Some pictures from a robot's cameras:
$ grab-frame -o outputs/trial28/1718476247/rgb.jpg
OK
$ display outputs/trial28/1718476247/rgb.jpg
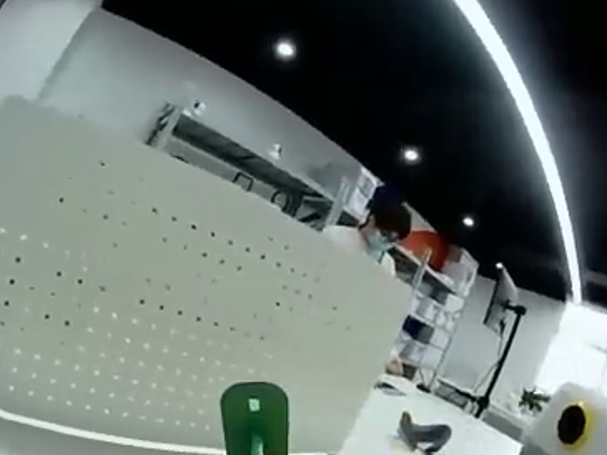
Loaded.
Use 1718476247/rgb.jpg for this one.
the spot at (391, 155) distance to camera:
13 feet
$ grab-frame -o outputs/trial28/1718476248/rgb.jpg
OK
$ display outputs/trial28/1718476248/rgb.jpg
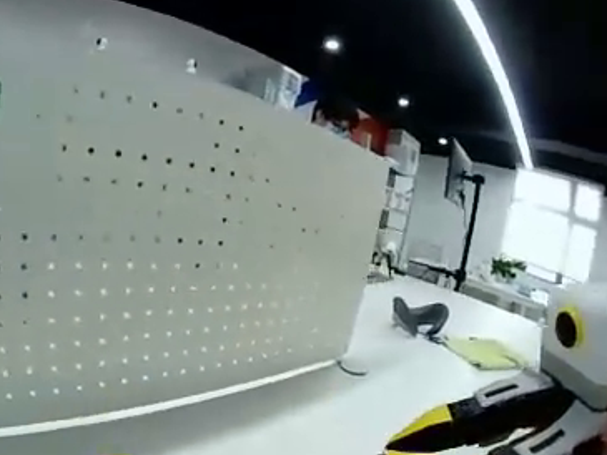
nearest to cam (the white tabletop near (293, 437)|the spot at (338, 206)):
The white tabletop near (293, 437)
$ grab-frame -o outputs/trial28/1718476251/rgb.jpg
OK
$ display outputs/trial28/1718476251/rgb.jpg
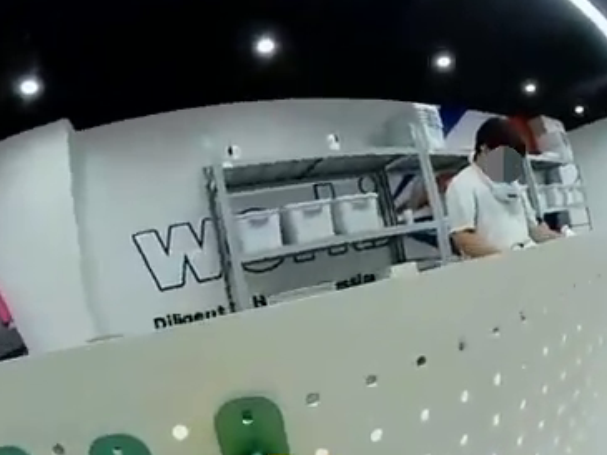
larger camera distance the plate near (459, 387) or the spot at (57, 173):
The spot at (57, 173)
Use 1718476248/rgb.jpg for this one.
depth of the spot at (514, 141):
15 feet
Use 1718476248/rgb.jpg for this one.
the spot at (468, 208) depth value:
16 feet
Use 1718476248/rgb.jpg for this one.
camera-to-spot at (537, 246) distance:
16 feet
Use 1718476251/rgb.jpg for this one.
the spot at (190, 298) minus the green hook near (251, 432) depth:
7 feet
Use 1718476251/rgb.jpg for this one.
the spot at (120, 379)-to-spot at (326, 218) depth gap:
7 feet
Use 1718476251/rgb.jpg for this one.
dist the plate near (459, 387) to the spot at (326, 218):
7 feet
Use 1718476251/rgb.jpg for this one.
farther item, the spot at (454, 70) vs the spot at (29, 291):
The spot at (454, 70)
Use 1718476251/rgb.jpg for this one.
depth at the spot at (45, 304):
6 feet
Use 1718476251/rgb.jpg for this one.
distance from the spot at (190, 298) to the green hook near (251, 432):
8 feet
